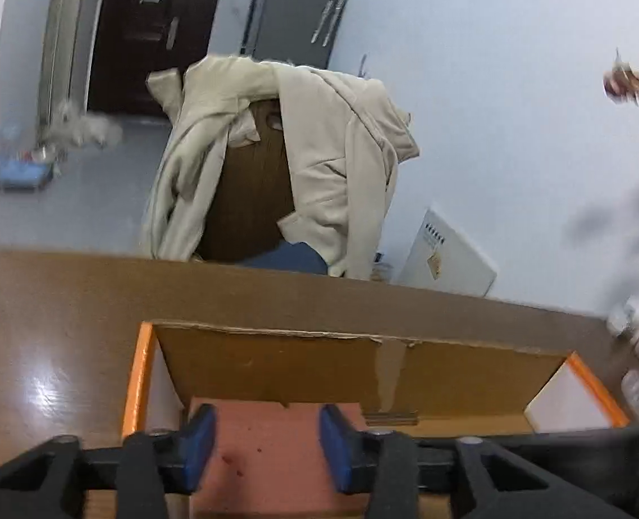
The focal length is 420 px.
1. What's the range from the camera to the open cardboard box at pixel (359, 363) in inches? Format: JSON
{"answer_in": 9.7}
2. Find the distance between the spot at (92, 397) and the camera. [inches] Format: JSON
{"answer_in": 8.6}
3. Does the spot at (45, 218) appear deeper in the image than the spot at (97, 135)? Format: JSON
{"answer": false}
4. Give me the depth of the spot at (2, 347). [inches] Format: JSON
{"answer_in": 8.8}
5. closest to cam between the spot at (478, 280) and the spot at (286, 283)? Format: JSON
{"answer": "spot at (286, 283)"}
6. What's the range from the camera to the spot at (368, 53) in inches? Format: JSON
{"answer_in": 80.0}
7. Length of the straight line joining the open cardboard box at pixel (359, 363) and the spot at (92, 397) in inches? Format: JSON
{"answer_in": 6.6}
